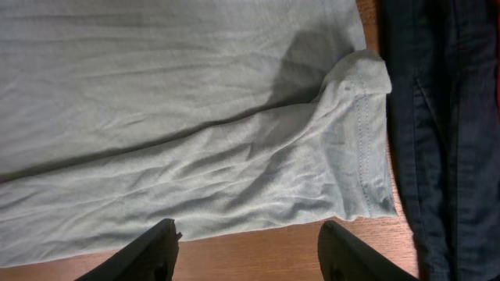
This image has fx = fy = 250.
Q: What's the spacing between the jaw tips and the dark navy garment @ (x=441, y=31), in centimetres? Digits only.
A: 16.6
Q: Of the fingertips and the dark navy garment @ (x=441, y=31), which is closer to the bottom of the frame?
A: the fingertips
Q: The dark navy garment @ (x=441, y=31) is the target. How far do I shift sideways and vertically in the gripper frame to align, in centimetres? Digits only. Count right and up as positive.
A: 11.8, 6.8
